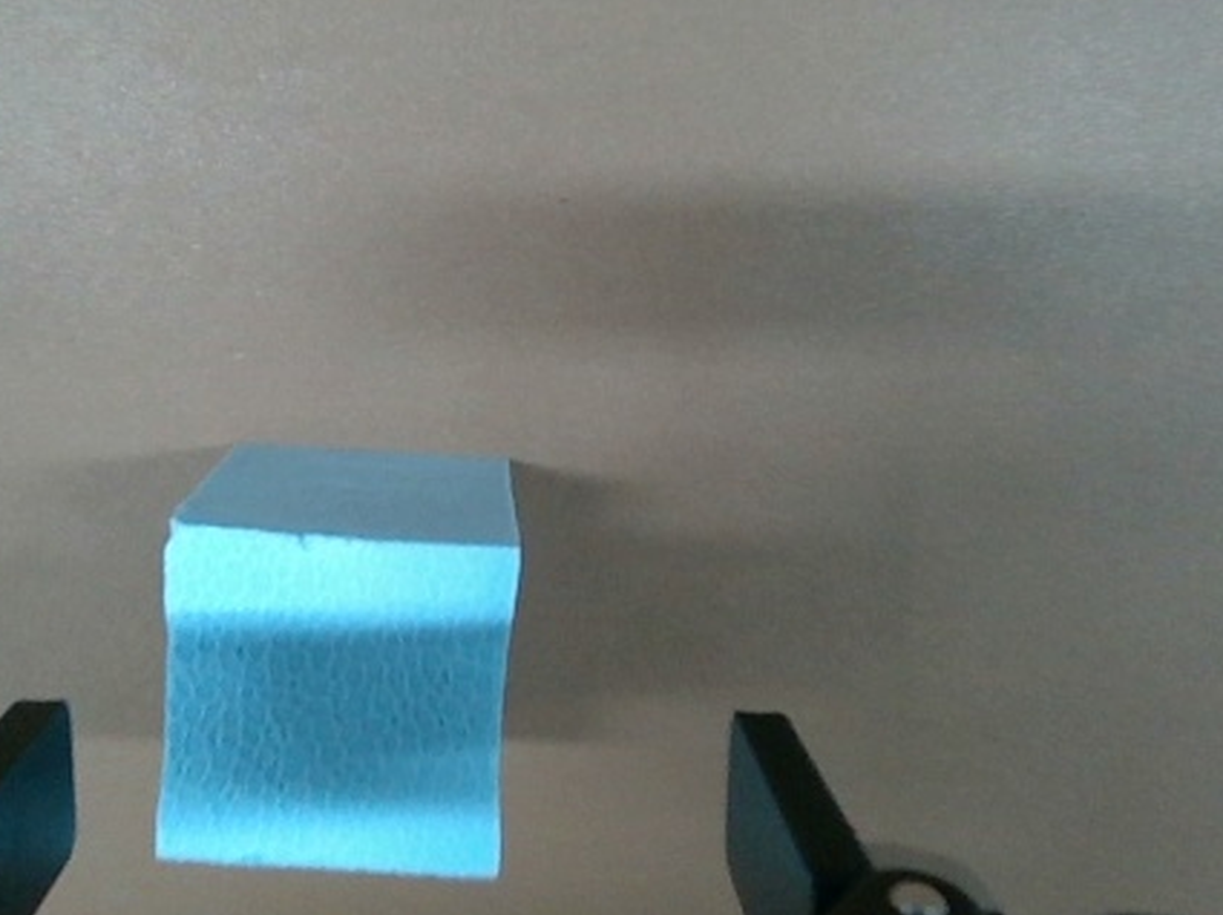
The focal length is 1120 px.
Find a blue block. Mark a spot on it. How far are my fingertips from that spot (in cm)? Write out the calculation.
Where the fingertips would meet: at (402, 776), depth ≈ 16.4 cm
Blue block: at (338, 585), depth ≈ 16.9 cm
Forward = object depth − fingertip depth = 16.9 − 16.4 = 0.5 cm
Right of the fingertips ≈ -1.0 cm
Down from the fingertips ≈ -2.7 cm
Distance = √(forward² + right² + down²) = √(0.5² + (-1.0)² + (-2.7)²) = 2.9 cm
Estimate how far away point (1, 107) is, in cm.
22.7
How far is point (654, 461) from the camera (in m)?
0.238
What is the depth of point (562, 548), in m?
0.240
